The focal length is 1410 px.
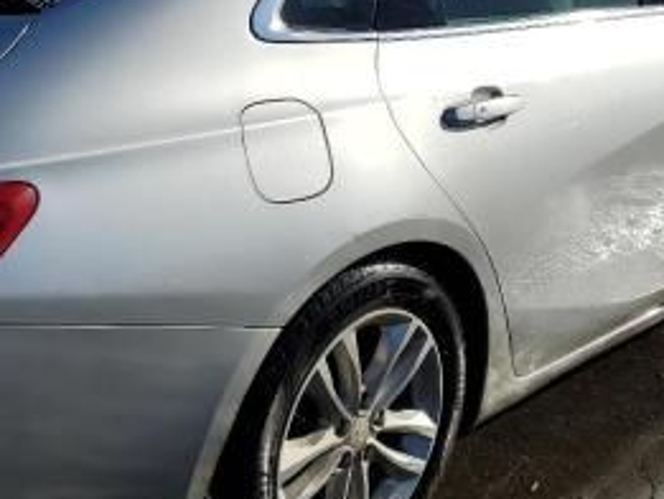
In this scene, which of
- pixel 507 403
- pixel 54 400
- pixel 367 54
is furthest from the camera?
pixel 507 403

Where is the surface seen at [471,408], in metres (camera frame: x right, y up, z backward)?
(0.30, -0.34, -3.15)

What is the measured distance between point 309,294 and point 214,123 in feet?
1.17

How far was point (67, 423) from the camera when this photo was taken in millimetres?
2212

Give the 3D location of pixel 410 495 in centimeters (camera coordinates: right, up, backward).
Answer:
(16, -51, -301)

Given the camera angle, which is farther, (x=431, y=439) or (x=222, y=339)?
(x=431, y=439)

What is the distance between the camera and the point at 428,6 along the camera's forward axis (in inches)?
113

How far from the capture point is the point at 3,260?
2103 mm

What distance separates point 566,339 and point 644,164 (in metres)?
0.46

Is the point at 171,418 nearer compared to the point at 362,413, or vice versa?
the point at 171,418

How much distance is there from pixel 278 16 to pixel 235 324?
23.3 inches

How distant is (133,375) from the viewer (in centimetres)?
226

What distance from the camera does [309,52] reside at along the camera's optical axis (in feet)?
8.47

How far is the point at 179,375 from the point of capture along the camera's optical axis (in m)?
2.32

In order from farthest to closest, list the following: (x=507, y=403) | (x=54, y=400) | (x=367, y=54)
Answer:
(x=507, y=403) > (x=367, y=54) > (x=54, y=400)

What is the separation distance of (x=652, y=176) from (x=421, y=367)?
0.89 metres

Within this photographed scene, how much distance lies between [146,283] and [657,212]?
168 centimetres

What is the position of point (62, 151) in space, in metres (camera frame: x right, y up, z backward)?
(-0.42, 0.15, -2.19)

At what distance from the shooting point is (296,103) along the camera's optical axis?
8.22 ft

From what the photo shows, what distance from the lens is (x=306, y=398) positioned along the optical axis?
2.71m

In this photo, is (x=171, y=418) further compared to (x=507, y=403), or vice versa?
(x=507, y=403)

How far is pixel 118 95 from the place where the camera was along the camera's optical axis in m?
2.29

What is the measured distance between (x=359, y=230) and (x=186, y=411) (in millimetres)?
469
